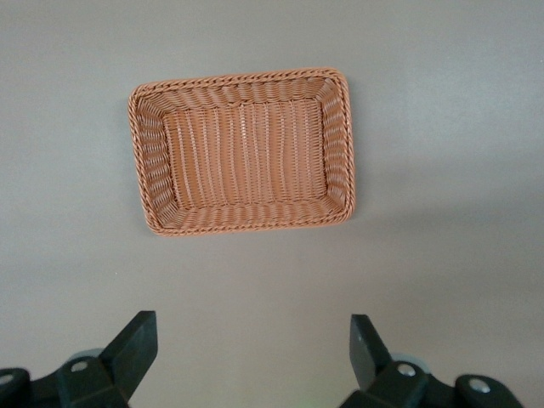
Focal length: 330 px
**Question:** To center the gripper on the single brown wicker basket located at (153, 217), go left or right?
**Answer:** left

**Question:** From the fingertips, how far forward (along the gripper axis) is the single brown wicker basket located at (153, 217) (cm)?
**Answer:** 37.9

